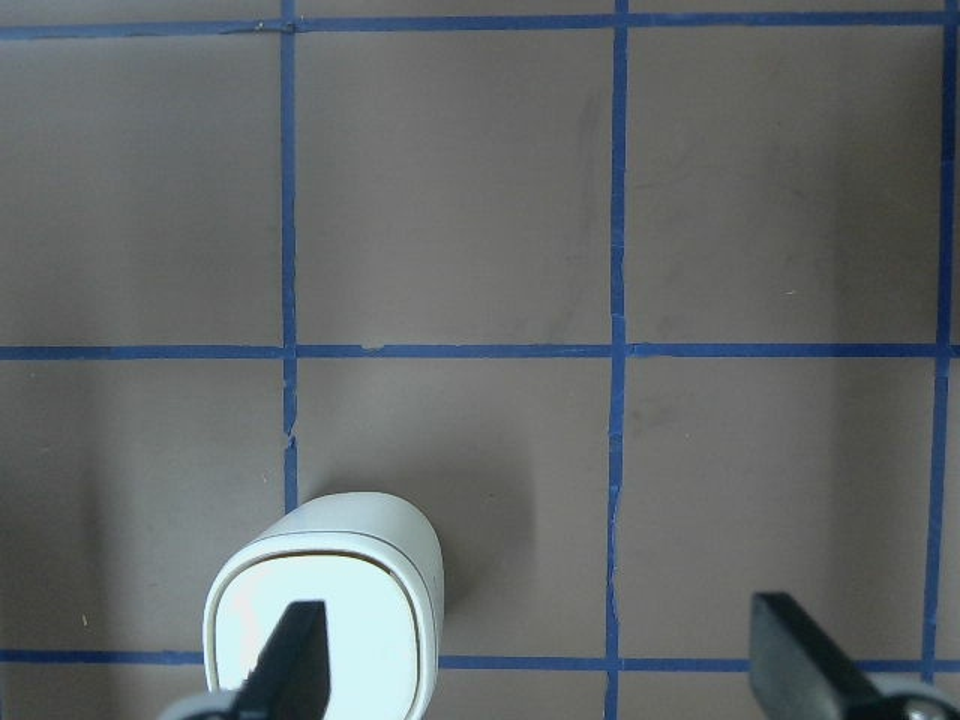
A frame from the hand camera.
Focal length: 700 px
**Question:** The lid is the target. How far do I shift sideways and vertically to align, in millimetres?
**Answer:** 75 millimetres to the left / 114 millimetres down

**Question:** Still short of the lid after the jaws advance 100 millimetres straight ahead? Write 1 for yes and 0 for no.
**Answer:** 1

